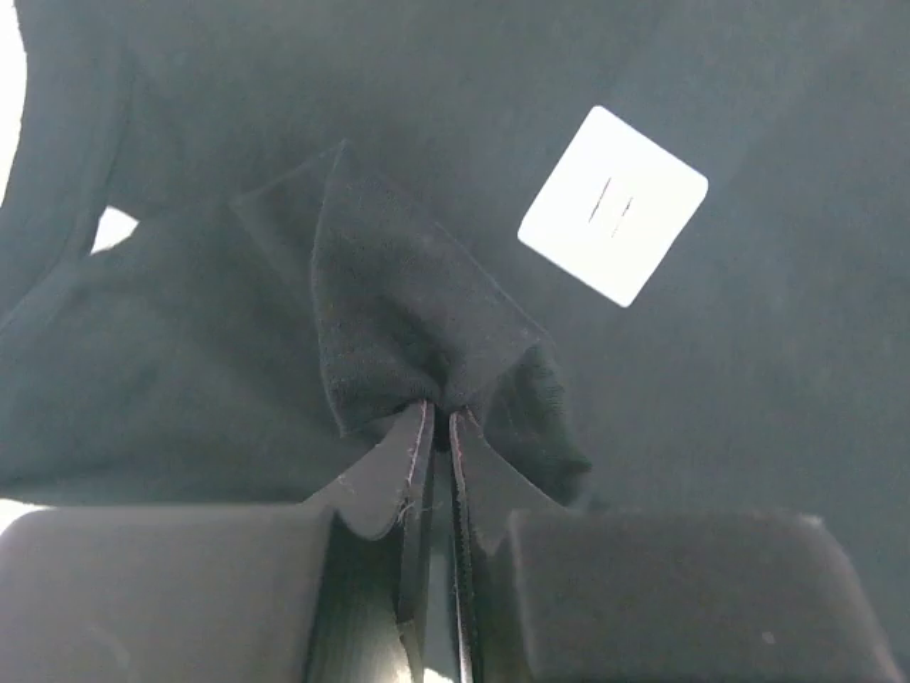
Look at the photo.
From the image, the width of the small white label @ (x=612, y=209) is estimated at 5.0 cm.
The direct distance between the small white label @ (x=612, y=209) and the black fabric @ (x=194, y=363) works out to 16.1 cm.
